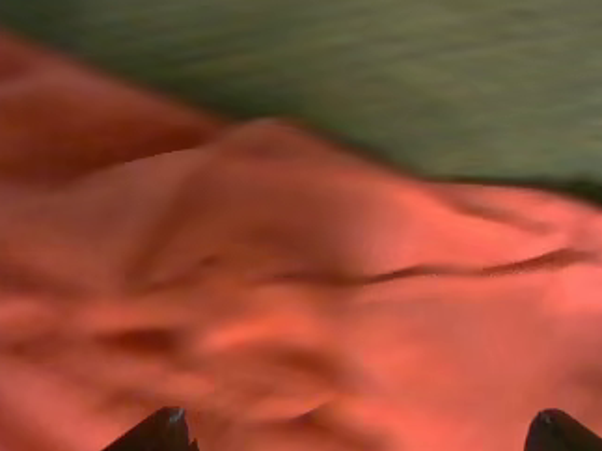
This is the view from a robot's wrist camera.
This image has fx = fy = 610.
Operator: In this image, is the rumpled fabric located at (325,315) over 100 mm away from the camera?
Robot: yes
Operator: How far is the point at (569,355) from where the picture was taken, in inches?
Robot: around 6 in
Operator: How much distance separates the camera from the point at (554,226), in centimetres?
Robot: around 17 cm
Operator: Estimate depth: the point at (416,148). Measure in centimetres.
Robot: around 18 cm
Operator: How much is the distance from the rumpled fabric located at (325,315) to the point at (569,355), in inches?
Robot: around 3 in
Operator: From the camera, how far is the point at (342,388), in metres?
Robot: around 0.18 m
